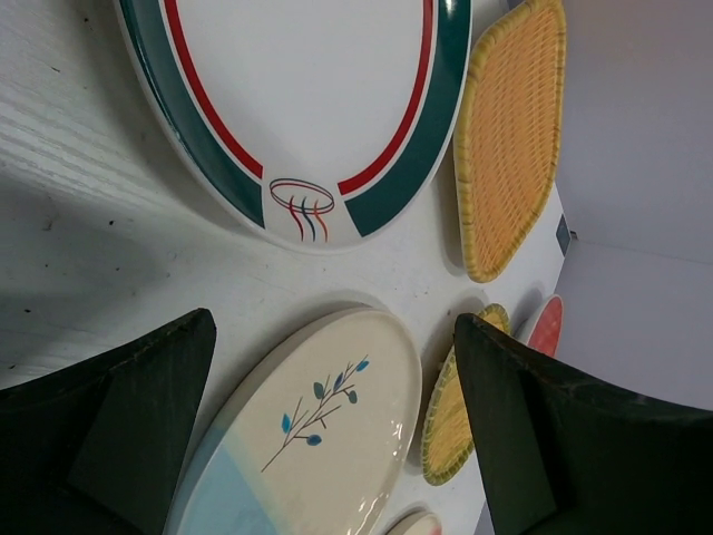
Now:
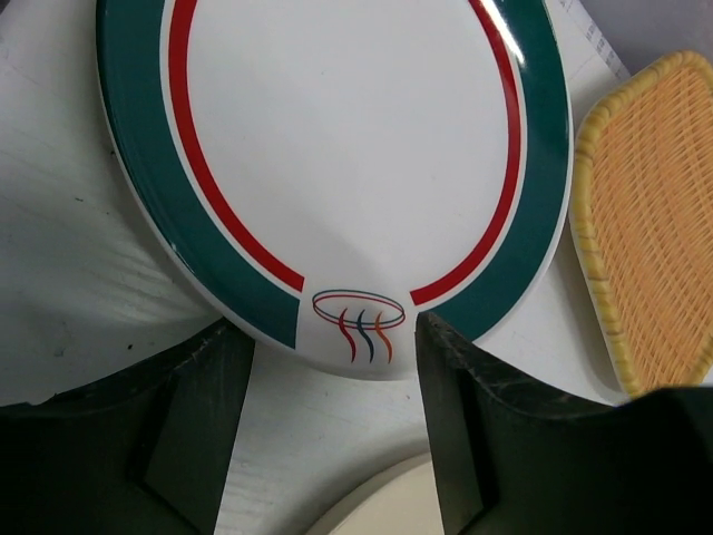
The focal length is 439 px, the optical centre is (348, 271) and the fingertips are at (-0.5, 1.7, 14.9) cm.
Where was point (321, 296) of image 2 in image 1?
[275, 183]
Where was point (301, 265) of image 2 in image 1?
[260, 156]
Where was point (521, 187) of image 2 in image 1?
[424, 100]
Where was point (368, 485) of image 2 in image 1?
[296, 337]
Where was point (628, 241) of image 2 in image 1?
[484, 151]
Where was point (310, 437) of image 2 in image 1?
[253, 301]
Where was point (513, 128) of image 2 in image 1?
[425, 43]
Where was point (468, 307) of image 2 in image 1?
[377, 199]
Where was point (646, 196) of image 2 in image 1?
[501, 114]
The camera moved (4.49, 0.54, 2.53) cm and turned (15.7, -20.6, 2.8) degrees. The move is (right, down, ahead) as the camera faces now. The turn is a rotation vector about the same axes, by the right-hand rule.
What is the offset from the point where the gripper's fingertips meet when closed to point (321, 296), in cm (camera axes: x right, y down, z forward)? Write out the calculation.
Match in image 1: (275, 183)
Lens distortion: small
Without the rotation = (275, 183) rotated by (-15.7, 20.6, -2.8) degrees = (434, 305)
Disparity in x = 434 − 321 = 113 px
Pixels from centre = 434 − 348 = 86 px
Depth = (focal length × move right − pixels from centre × move ahead) / disparity = (439 × 4.49 − 86 × 2.53) / 113 = (1971.11 − 217.58) / 113 = 1753.53 / 113 = 15.5 cm
Right of the camera = (x − centre x) × depth / focal length = (321 − 348) × 15.5 / 439 = -1.0 cm
Down from the camera = (y − centre y) × depth / focal length = (296 − 271) × 15.5 / 439 = 0.9 cm
From the fingertips = (right, down, depth) − fingertips = (-1.0, 0.9, 15.5) − (-0.5, 1.7, 14.9) = (-0.5, -0.8, 0.6) cm
Between the fingers? maybe
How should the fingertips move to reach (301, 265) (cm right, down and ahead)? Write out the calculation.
Match in image 1: (260, 156)
Lens distortion: small
Without the rotation = (260, 156) rotated by (-15.7, 20.6, -2.8) degrees = (418, 281)
Disparity in x = 418 − 301 = 117 px
Pixels from centre = 418 − 348 = 70 px
Depth = (focal length × move right − pixels from centre × move ahead) / disparity = (439 × 4.49 − 70 × 2.53) / 117 = (1971.11 − 177.1) / 117 = 1794.01 / 117 = 15.3 cm
Right of the camera = (x − centre x) × depth / focal length = (301 − 348) × 15.3 / 439 = -1.6 cm
Down from the camera = (y − centre y) × depth / focal length = (265 − 271) × 15.3 / 439 = -0.2 cm
From the fingertips = (right, down, depth) − fingertips = (-1.6, -0.2, 15.3) − (-0.5, 1.7, 14.9) = (-1.1, -1.9, 0.4) cm
Between the fingers? no
